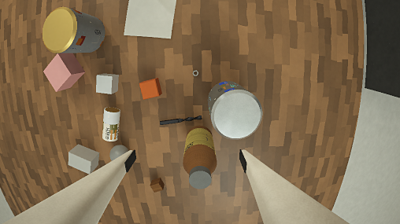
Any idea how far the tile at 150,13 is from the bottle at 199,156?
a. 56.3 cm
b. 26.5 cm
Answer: b. 26.5 cm
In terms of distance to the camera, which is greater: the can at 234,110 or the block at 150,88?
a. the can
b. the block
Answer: b. the block
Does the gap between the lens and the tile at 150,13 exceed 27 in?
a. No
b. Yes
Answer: a. No
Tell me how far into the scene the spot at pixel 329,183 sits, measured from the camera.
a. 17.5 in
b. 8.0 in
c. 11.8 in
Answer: a. 17.5 in
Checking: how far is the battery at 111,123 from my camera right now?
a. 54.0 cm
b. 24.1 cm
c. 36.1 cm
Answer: c. 36.1 cm
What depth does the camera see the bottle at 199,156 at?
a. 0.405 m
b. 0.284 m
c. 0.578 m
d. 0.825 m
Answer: b. 0.284 m
